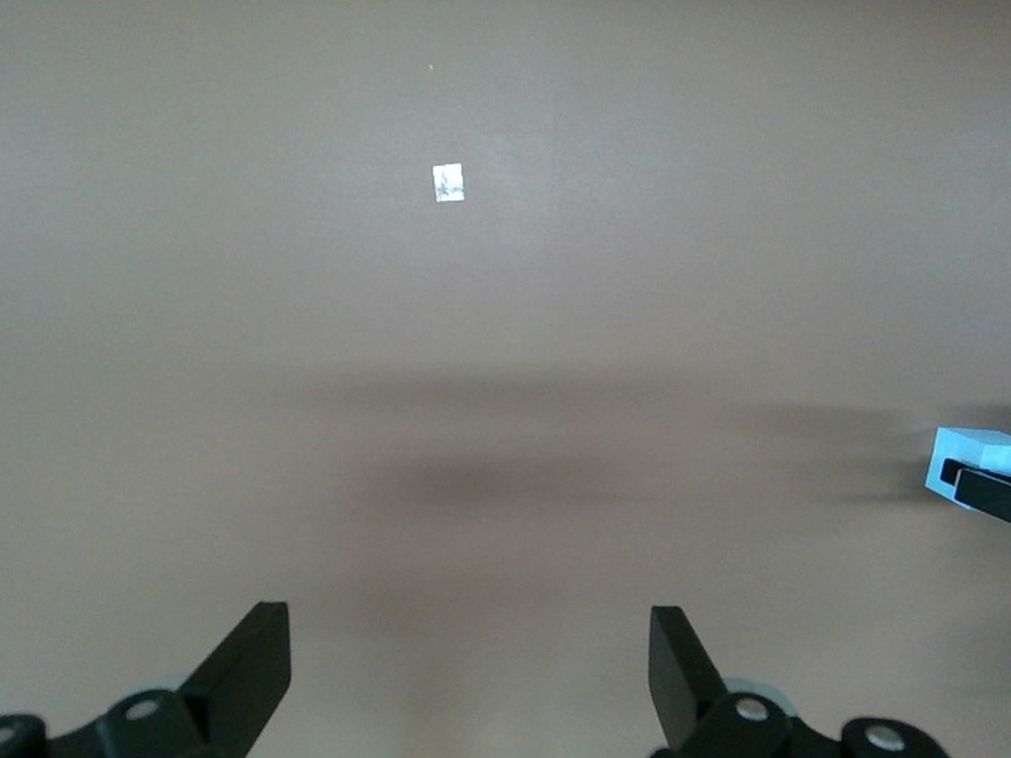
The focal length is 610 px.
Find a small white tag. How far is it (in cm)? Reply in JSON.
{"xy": [451, 183], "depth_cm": 52.5}
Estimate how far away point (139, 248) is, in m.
0.533
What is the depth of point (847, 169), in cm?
52.7
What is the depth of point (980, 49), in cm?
50.6
